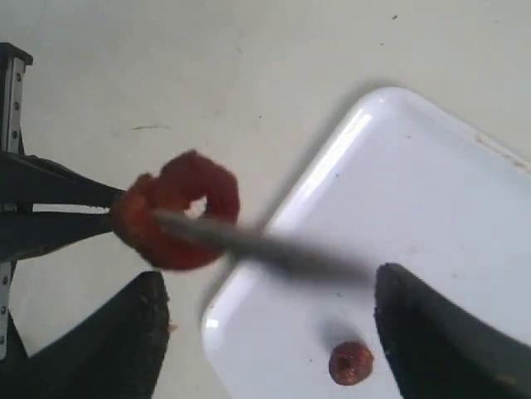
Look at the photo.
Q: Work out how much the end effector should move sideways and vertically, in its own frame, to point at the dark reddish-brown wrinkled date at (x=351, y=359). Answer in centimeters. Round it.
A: 5 to the right, 12 down
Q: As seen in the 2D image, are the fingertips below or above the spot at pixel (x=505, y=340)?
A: above
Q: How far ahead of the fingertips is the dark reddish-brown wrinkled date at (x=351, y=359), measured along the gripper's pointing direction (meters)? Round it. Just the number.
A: 0.11
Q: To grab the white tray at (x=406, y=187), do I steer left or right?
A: right
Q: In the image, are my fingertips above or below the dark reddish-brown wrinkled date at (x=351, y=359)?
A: above
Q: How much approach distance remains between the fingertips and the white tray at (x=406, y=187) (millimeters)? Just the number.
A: 152
